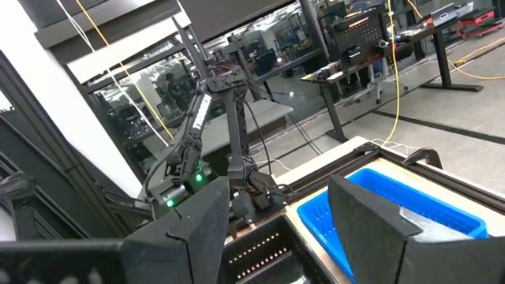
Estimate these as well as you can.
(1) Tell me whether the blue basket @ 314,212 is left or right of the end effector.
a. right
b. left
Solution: a
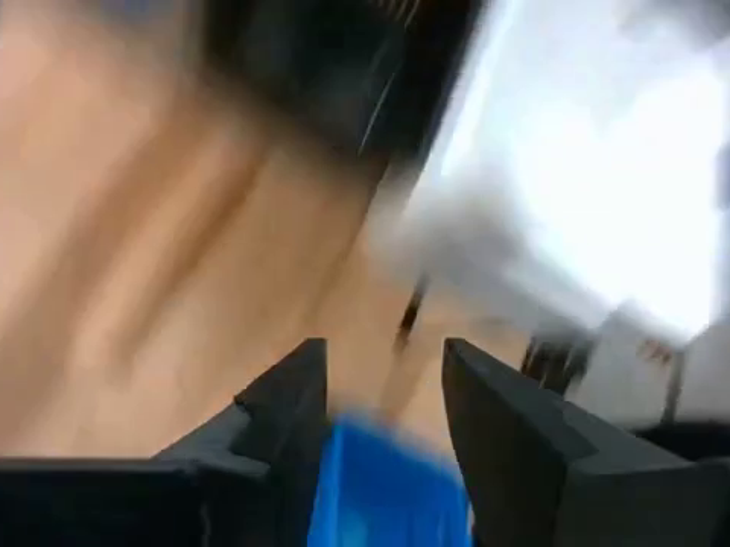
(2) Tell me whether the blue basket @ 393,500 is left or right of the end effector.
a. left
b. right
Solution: b
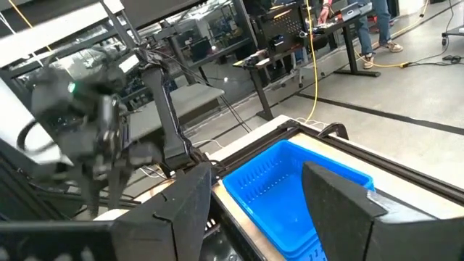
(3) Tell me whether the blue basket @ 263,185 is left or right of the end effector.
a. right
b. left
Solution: a
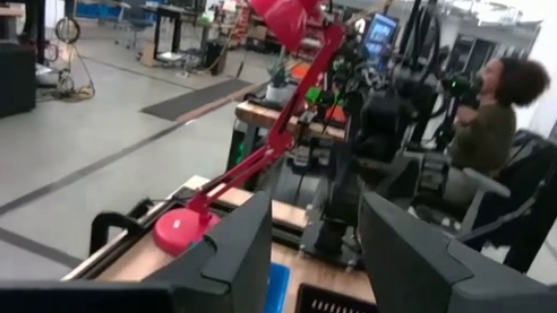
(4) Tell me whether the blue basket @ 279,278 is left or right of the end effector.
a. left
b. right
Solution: a
